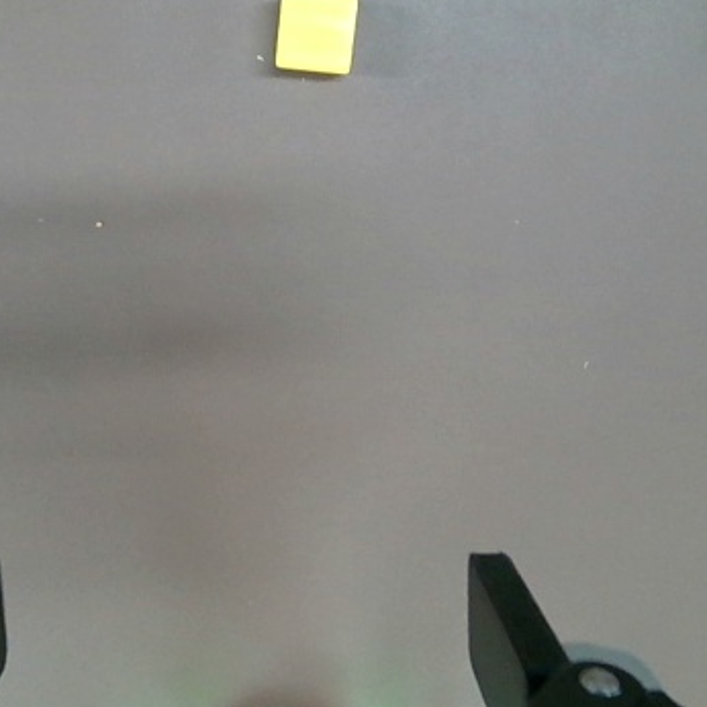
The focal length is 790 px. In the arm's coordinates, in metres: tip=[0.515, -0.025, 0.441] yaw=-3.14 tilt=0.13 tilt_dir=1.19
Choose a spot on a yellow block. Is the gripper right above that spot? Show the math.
Yellow block: at (317, 23)
Spot straight below the gripper: (298, 223)
Offset right in the picture ~ 0.015 m
Offset up in the picture ~ 0.139 m
Picture right, in the arm's axes = (cos(yaw), sin(yaw)) = (cos(-3.14), sin(-3.14)) = (-1.000, -0.002)
Picture up, in the arm's axes = (-sin(yaw), cos(yaw)) = (0.002, -1.000)
Move = offset right * picture right + offset up * picture up = 0.015 * (-1.000, -0.002) + 0.139 * (0.002, -1.000) = (-0.015, -0.139) m
Target = tip + move = (0.515, -0.025) + (-0.015, -0.139) = (0.500, -0.164) m
Distance to move = sqrt((-0.015)**2 + (-0.139)**2) = 0.140 m
Lined up (within 0.02 m)? 0.140 >= 0.02, so no
